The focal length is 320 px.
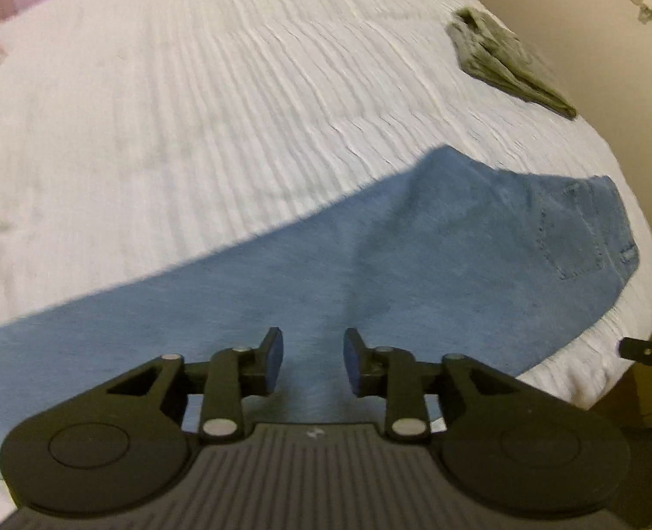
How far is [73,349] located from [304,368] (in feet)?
0.674

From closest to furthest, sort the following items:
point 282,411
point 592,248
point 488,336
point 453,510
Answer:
point 453,510 → point 282,411 → point 488,336 → point 592,248

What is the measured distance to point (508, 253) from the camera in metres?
0.308

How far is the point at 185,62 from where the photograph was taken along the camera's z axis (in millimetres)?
369

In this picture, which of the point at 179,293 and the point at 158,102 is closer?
the point at 179,293

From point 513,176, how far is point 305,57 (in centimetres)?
33.0

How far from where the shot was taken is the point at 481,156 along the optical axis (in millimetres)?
385

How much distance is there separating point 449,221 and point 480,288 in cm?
7.3

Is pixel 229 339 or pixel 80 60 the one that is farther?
pixel 80 60

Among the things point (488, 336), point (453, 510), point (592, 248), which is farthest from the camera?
point (592, 248)

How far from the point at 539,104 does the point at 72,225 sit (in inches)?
31.07

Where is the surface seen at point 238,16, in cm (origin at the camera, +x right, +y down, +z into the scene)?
(-15.2, -43.9, 42.9)

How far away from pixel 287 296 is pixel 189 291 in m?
0.082

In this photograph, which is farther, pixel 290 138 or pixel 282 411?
pixel 290 138

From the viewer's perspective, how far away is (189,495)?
0.041 m

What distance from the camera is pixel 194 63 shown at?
0.369 m

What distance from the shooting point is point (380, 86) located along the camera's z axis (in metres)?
0.403

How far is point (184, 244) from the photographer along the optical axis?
27.5cm

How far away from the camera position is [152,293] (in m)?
0.243

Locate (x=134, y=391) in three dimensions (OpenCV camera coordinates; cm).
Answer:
(-5.4, 3.6, 7.5)

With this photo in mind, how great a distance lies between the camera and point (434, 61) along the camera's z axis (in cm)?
45.2

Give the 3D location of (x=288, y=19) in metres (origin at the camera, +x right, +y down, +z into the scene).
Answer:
(-0.064, -0.430, 0.443)

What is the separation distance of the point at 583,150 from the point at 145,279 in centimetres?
73.8
